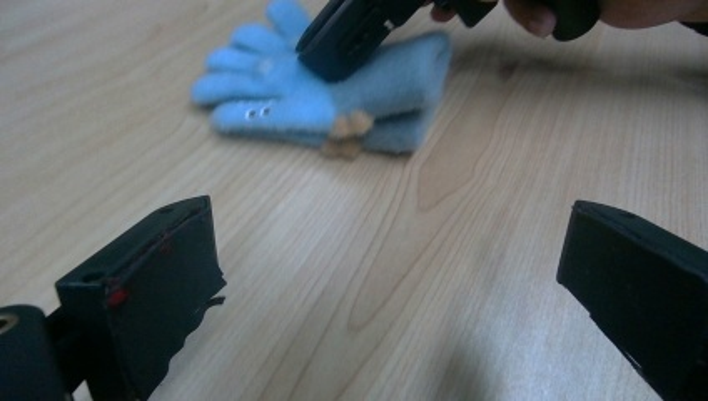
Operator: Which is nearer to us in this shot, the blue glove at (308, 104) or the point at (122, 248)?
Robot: The point at (122, 248) is closer to the camera.
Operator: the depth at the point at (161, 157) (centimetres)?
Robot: Around 16.9 cm.
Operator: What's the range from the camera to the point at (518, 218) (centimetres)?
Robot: Roughly 15.0 cm.
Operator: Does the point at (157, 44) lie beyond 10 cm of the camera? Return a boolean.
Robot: True
